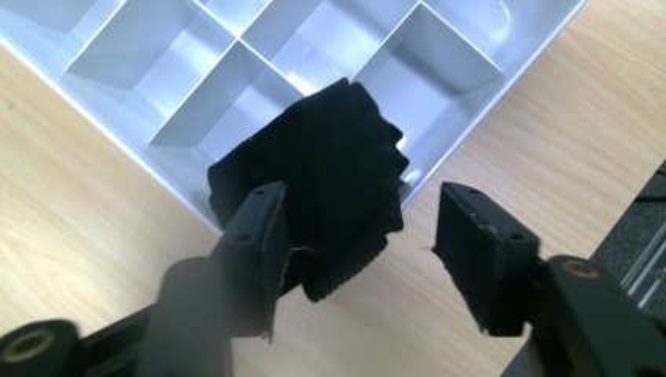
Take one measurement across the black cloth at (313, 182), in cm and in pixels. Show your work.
Physical span ≈ 7.4 cm
Edges: (268, 124), (372, 258)
Apparent span = √((372 - 268)² + (258 - 124)²) = 170 px
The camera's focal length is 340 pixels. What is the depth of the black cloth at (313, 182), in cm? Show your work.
Depth = focal length · physical span / apparent span = 340 · 7.4 / 170 = 14.8 cm
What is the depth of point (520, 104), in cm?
23.8
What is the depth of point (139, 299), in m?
0.243
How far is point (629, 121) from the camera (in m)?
0.236
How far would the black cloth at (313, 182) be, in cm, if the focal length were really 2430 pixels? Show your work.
Depth = focal length · physical span / apparent span = 2430 · 7.4 / 170 = 105.8 cm
